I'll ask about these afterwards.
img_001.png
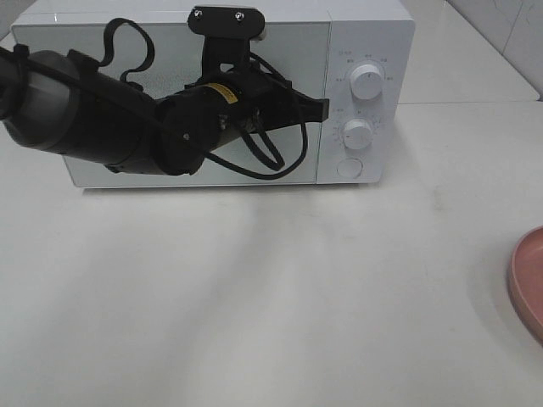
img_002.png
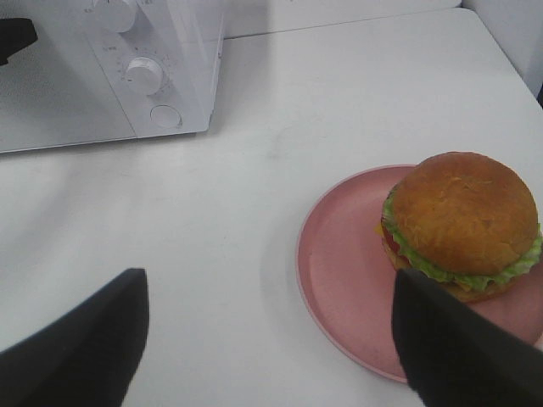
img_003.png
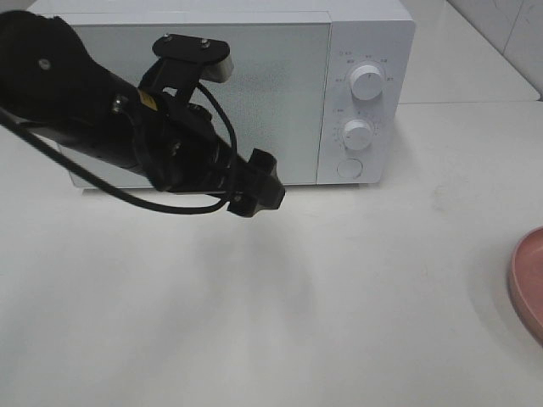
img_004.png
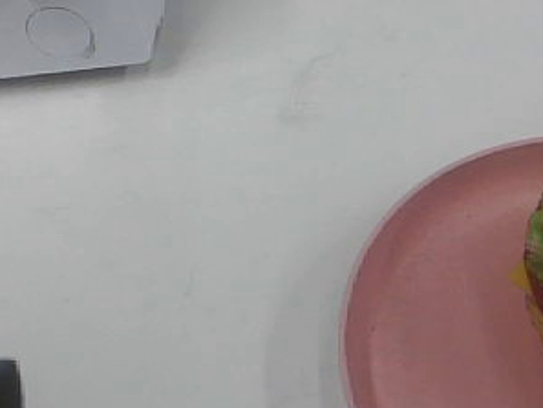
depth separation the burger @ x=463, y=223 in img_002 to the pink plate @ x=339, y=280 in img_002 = 3.1 inches.
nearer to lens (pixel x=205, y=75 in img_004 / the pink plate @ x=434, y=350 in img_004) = The pink plate @ x=434, y=350 in img_004.
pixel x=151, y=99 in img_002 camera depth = 19.4 inches.
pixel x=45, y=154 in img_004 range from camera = 20.4 inches.
